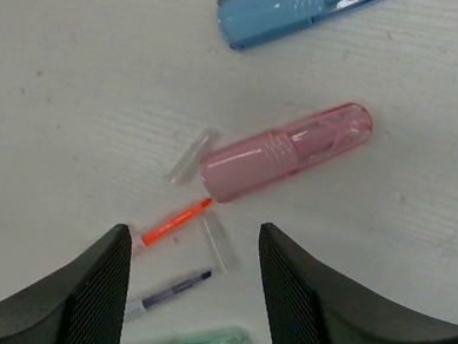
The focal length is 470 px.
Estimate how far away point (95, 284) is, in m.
0.100
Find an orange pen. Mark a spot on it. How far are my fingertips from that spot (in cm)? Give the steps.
Where the fingertips would meet: at (194, 226), depth ≈ 14.9 cm
Orange pen: at (172, 223), depth ≈ 25.2 cm
Forward = object depth - fingertip depth = 25.2 - 14.9 = 10.3 cm
Right of the fingertips ≈ -1.3 cm
Down from the fingertips ≈ 1.0 cm
Total distance = √(forward² + right² + down²) = √(10.3² + (-1.3)² + 1.0²) = 10.4 cm
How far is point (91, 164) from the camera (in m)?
0.265
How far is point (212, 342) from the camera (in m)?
0.259
